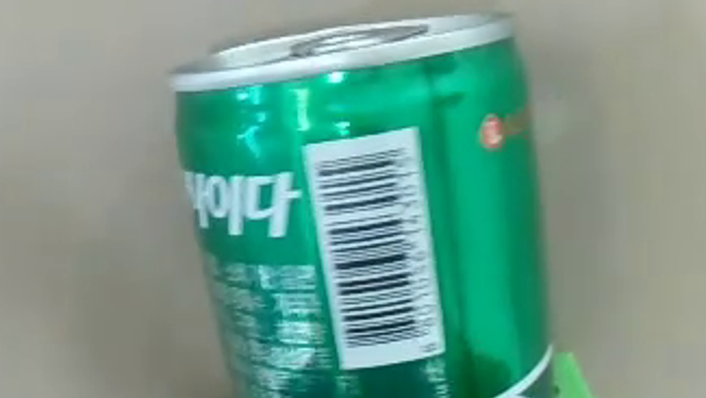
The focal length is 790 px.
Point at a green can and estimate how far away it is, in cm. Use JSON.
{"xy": [361, 162], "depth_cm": 9.2}
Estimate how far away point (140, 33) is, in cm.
13.4
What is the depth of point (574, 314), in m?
0.153
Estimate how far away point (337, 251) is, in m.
0.094
